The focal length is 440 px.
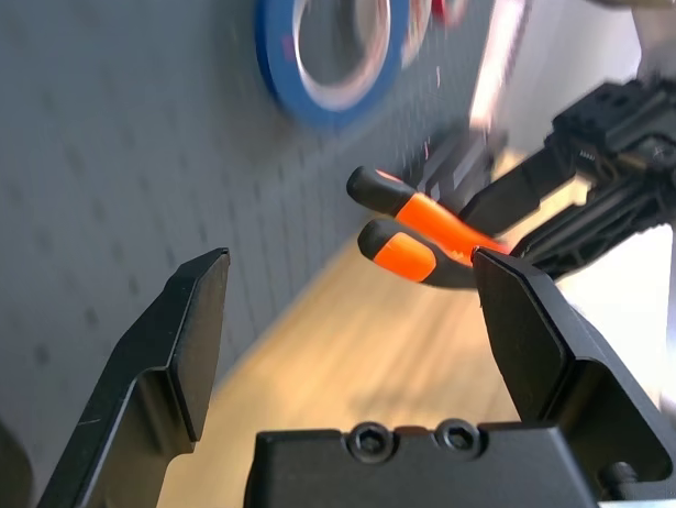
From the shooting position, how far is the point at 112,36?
0.583 feet

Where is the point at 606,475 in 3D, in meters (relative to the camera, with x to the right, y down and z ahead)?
(0.041, 0.034, 0.066)

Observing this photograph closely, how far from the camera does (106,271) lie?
214mm

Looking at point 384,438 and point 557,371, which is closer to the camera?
point 384,438

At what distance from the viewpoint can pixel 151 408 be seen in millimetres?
80

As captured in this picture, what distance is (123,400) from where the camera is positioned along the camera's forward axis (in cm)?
7.2

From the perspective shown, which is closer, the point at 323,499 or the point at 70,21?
the point at 323,499

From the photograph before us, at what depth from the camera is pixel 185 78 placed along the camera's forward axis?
8.53 inches

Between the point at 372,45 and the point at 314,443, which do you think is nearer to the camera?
the point at 314,443

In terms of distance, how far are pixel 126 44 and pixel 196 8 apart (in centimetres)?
4.3

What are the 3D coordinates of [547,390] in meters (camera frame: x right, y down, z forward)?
(0.043, 0.028, 0.089)

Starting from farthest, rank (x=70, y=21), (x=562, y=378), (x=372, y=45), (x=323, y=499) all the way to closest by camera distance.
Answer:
1. (x=372, y=45)
2. (x=70, y=21)
3. (x=562, y=378)
4. (x=323, y=499)

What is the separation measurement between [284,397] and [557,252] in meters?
0.225

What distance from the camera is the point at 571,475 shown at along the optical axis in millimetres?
56

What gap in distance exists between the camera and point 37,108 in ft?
0.533

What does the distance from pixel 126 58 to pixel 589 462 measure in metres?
0.214

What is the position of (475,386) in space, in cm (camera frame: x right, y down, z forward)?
(11.0, 10.6, 34.7)

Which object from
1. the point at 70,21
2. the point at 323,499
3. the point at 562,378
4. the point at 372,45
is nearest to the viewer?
the point at 323,499

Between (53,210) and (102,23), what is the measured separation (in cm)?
7.9

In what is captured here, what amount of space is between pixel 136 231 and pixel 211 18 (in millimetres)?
115

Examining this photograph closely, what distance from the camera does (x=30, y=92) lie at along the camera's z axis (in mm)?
158

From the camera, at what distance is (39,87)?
0.160m
